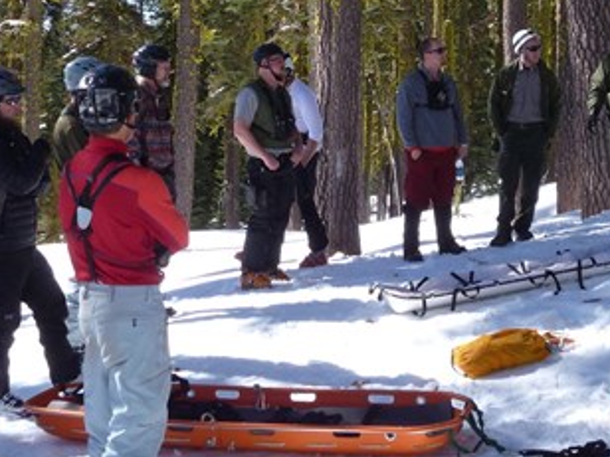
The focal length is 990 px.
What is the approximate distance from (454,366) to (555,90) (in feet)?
13.0

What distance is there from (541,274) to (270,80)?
10.5 ft

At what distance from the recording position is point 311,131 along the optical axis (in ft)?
32.2

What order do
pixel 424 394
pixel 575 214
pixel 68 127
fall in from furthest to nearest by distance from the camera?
pixel 575 214
pixel 68 127
pixel 424 394

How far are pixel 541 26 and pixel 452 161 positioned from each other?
9.97 meters

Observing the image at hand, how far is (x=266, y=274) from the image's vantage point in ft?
32.1

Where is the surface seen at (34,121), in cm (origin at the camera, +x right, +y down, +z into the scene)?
(-517, -207, 1979)

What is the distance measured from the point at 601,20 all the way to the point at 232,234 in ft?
29.4

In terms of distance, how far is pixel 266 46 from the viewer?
30.8ft

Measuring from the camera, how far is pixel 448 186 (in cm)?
971

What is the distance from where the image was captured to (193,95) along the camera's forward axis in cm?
1846

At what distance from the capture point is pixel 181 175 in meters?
18.8

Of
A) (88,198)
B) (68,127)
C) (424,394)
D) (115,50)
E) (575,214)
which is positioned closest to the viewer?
(88,198)

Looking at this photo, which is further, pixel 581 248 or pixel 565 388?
pixel 581 248

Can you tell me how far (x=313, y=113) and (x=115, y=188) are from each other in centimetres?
544

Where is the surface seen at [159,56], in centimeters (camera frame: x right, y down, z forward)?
(-116, -139, 815)

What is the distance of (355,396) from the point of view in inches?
245

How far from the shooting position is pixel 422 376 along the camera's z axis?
689 centimetres

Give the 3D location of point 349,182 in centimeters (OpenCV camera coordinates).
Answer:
(52, -53, 1162)

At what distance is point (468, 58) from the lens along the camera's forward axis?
29187 millimetres

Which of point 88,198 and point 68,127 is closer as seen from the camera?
point 88,198

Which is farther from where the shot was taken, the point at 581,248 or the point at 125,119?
the point at 581,248

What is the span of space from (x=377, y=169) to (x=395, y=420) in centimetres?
3305
